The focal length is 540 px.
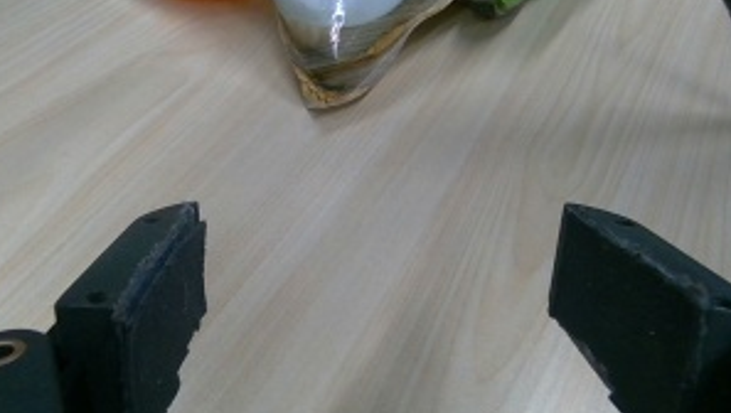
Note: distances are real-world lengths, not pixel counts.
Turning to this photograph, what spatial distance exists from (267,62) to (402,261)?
0.119 metres

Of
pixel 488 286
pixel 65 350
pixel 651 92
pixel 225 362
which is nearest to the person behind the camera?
pixel 65 350

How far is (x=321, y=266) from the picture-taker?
18.3 cm

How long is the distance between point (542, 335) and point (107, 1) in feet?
0.841

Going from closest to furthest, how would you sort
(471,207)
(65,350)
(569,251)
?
(65,350), (569,251), (471,207)

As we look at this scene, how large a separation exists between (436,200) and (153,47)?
151mm

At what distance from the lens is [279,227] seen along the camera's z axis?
0.191 metres

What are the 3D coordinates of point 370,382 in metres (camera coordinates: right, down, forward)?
(0.001, 0.053, 0.160)

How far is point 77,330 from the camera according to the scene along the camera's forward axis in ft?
0.214

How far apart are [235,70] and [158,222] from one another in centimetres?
16.6

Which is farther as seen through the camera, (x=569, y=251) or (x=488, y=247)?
(x=488, y=247)

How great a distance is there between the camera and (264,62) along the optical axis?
245 millimetres

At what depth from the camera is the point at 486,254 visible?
19.2cm

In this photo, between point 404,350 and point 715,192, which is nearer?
point 404,350

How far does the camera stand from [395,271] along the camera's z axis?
184mm

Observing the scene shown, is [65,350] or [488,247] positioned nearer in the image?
[65,350]

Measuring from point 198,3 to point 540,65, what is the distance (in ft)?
0.571

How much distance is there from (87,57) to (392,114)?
14.2 centimetres

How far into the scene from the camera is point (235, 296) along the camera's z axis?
173 millimetres

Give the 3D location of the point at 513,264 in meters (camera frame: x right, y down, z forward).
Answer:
(0.051, 0.020, 0.191)

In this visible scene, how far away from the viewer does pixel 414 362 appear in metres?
0.165

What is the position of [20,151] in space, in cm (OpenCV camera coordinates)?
(-13.5, -2.2, 20.1)

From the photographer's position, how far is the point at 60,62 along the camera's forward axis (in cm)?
23.4
